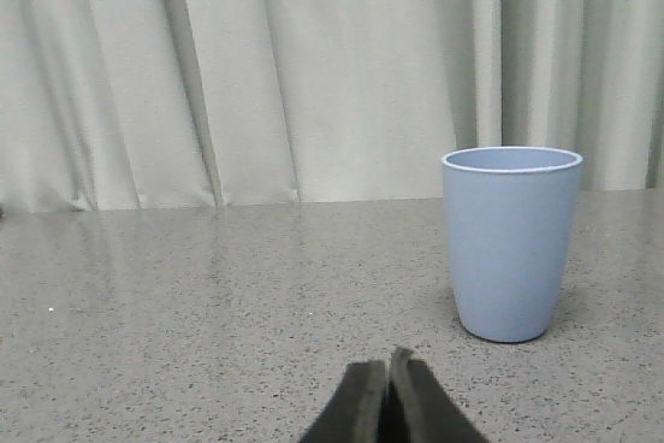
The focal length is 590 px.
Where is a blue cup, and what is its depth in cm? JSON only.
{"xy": [509, 195], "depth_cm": 30.5}
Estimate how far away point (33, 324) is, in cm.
39.7
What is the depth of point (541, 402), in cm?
29.1
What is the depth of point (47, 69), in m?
0.64
